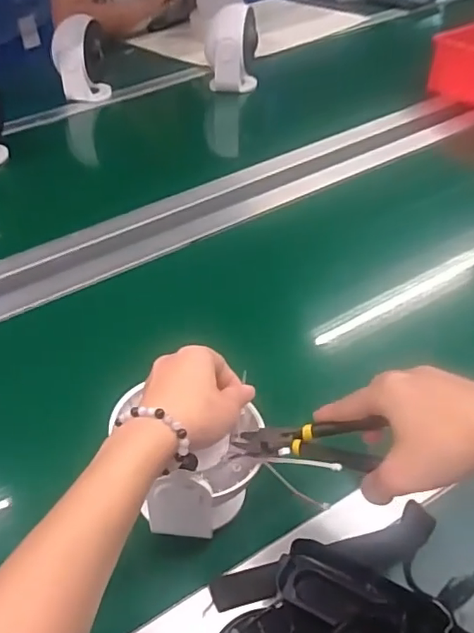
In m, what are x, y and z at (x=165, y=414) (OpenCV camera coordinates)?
(-0.041, 0.056, 0.301)

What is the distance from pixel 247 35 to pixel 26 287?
694 millimetres

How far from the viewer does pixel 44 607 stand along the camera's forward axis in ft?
0.67

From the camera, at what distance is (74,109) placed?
1152 mm

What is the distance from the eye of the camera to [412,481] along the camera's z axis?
290mm

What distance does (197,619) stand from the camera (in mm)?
359

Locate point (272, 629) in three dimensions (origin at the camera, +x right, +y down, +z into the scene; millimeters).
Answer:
(25, 209, 341)

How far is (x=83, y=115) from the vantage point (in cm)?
117.3

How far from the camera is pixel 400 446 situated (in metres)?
0.30

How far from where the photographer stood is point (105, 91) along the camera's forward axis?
3.877 ft

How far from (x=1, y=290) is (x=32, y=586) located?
22.84 inches

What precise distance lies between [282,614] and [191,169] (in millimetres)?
1319

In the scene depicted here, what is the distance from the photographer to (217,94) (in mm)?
1185

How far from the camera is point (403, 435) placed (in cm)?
30.1

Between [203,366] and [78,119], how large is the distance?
96.6cm

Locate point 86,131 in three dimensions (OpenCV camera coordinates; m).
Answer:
(-0.315, -0.361, 1.172)
